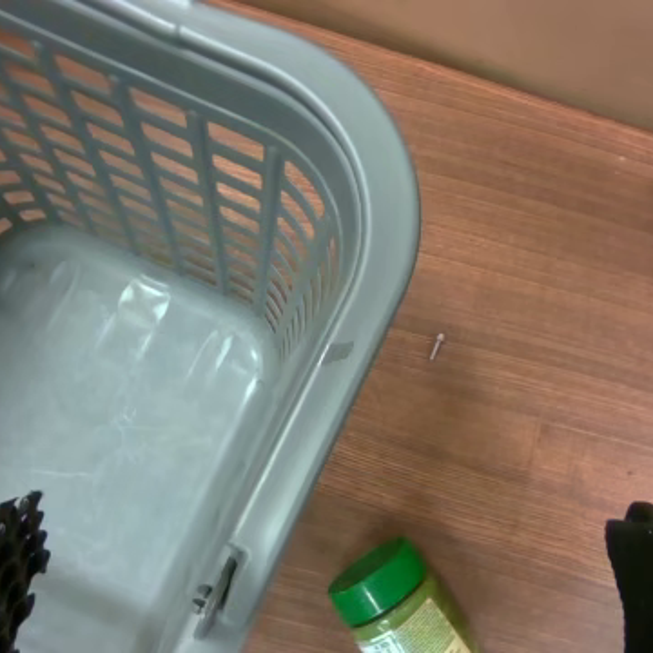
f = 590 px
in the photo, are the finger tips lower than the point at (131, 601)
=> No.
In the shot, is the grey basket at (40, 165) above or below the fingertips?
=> In the shot, the grey basket at (40, 165) is above the fingertips.
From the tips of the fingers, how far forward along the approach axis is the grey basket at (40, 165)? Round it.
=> About 11 inches along the axis.
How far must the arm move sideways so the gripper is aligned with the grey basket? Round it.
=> Just about 7 inches left.
